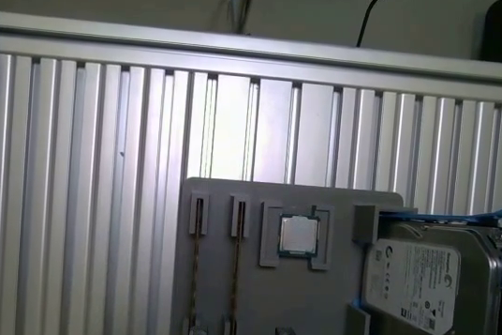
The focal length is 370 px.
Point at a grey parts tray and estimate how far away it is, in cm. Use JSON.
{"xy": [302, 292], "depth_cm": 34.2}
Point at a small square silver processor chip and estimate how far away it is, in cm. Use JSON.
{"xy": [297, 228], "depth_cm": 32.8}
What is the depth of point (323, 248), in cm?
33.3
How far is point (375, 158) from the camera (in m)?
0.349
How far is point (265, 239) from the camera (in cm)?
33.0
